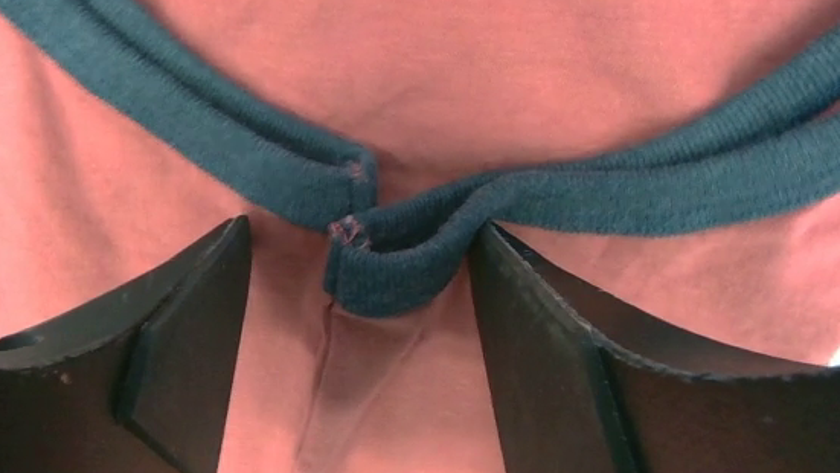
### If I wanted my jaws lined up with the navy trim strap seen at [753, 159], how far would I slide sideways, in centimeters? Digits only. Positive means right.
+7.9

